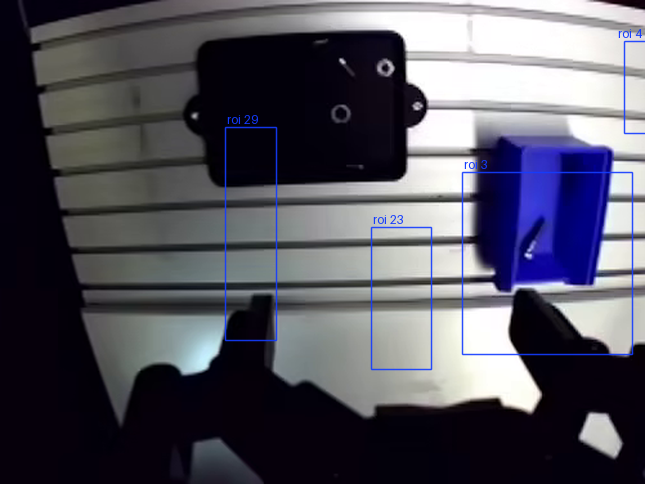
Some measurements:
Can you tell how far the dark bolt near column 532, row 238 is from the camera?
The depth is 523 mm.

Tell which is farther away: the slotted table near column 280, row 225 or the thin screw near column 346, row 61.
The slotted table, it's more distant.

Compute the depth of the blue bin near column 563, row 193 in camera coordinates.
I'd say 505 mm.

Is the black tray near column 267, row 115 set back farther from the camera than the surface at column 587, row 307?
no

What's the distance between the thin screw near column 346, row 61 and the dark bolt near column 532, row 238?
About 281 mm apart.

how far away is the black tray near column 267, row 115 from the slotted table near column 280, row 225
It comes to 121 mm.

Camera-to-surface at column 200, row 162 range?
Its depth is about 507 mm.

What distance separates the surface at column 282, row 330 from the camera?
It's about 573 mm away.

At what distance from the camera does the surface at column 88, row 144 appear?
It's 497 mm away.

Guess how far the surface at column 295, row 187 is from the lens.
515 mm.

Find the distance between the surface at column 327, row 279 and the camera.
Estimated at 557 mm.

